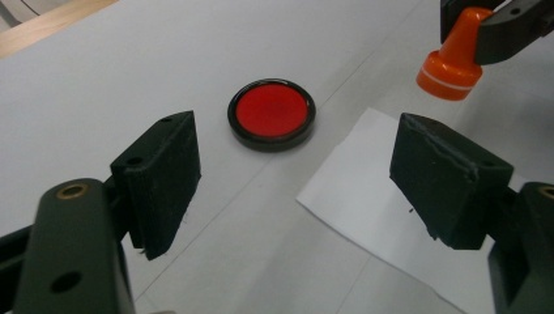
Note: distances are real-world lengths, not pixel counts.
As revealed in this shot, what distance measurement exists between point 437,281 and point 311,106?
0.461 ft

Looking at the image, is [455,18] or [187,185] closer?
[187,185]

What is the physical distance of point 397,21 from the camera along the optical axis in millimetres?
303

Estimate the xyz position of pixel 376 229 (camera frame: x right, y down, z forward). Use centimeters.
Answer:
(6.3, 4.6, 17.6)

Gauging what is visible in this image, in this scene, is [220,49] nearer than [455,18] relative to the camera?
No

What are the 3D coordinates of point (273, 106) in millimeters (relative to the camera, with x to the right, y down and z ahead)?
(-1, -39, 222)

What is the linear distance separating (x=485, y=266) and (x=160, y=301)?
187mm

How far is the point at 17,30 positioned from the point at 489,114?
20.42 inches

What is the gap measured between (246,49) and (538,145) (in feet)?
0.844

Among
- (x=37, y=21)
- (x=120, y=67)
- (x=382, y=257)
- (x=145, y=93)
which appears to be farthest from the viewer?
(x=37, y=21)

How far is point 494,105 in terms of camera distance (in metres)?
0.233

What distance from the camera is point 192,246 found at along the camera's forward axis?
17.4 cm

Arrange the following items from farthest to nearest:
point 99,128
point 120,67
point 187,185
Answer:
1. point 120,67
2. point 99,128
3. point 187,185

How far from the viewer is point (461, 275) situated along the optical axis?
0.525ft

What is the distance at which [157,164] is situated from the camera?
0.240ft

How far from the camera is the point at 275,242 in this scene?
174 mm

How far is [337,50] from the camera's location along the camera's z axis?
278 mm

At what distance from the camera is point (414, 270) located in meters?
0.162

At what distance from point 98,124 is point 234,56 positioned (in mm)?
135

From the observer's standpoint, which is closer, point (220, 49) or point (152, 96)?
point (152, 96)

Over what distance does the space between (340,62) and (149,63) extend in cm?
18.5

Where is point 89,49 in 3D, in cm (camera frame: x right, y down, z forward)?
(-19.4, -11.2, 29.2)

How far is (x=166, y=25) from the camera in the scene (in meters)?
0.310
